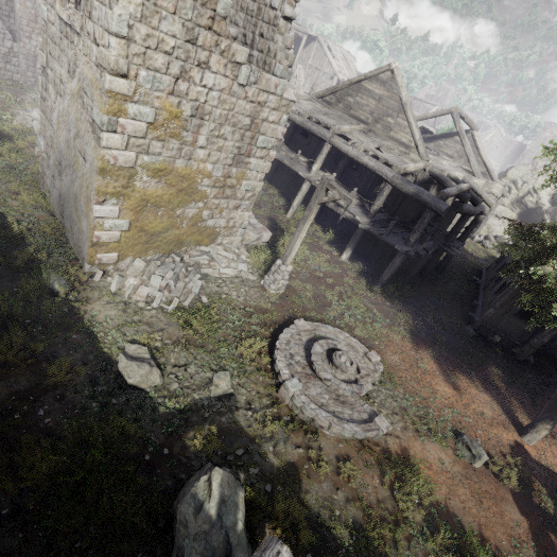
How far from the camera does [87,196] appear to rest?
9681 millimetres

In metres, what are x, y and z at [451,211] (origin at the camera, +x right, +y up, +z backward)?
(8.27, 3.20, -16.73)

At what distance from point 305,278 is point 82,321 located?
29.9 feet

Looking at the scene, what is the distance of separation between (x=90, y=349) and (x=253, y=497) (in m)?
5.29

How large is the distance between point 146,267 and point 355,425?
26.3 ft

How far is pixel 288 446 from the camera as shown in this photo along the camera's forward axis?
27.2ft

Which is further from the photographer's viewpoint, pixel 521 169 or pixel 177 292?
pixel 521 169

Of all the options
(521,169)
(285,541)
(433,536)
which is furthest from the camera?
(521,169)

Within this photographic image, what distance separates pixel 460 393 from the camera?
12.5m

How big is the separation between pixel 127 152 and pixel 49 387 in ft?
20.3

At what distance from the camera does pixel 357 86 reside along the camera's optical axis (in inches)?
766

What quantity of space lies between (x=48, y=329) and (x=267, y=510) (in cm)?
682

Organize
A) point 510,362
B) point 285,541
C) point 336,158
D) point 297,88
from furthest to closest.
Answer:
point 297,88
point 336,158
point 510,362
point 285,541

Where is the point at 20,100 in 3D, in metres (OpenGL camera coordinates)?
(-15.00, 10.32, -19.35)

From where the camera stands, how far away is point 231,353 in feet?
33.0

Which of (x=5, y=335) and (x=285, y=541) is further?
(x=5, y=335)

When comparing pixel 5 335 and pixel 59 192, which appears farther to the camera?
pixel 59 192

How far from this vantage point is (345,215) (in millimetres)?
17716

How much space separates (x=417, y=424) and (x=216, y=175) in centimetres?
1019

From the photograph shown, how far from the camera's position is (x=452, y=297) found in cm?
1889

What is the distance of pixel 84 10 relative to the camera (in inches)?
324

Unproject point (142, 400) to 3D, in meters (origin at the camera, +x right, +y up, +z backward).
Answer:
(-3.21, -2.88, -7.82)

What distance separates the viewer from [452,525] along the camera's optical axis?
26.8 ft
